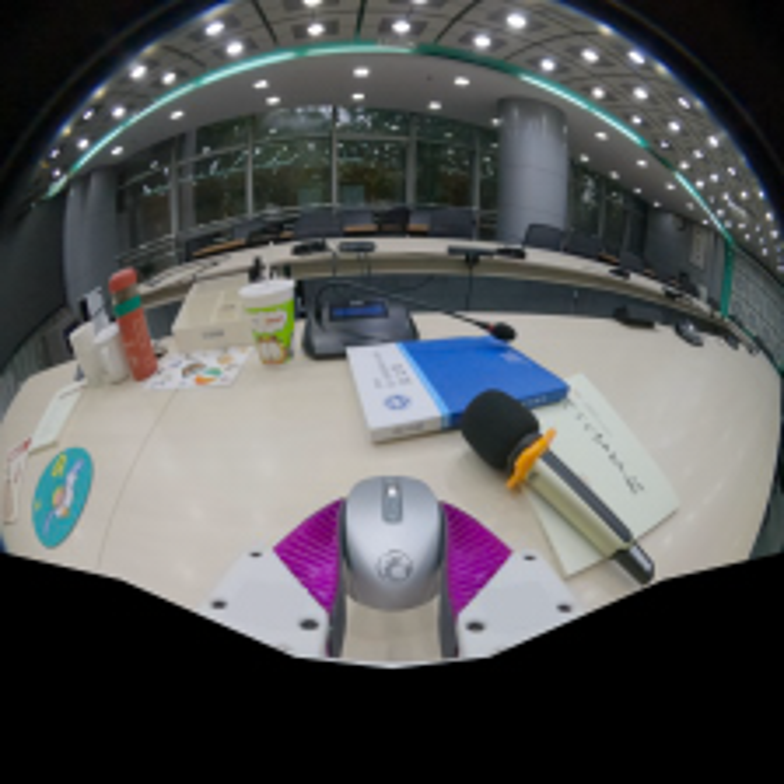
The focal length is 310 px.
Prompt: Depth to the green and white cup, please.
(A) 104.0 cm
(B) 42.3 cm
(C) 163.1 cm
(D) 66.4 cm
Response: B

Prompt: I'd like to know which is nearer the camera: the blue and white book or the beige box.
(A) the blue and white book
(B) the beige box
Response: A

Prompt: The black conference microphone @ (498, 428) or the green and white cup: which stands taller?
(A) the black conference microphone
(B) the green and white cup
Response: B

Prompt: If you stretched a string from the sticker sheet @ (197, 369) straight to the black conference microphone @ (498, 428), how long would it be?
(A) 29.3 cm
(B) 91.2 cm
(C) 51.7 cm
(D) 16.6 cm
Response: C

